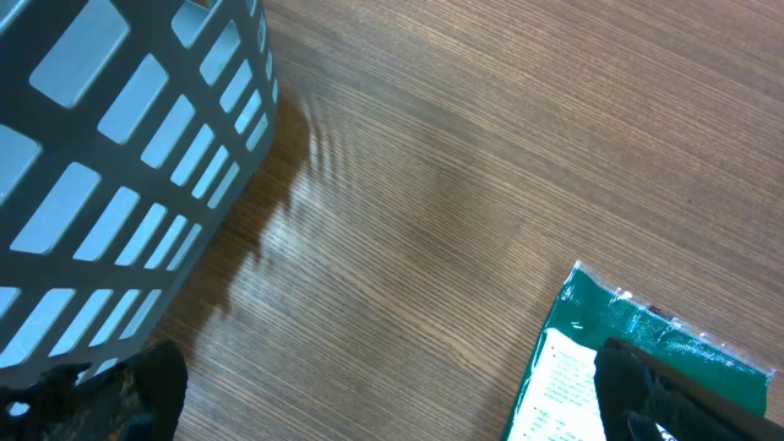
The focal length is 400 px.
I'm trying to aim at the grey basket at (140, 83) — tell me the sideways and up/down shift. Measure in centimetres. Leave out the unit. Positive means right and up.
(-7.5, +5.7)
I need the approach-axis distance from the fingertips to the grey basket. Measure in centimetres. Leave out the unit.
5.2
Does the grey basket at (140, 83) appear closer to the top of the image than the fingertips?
yes
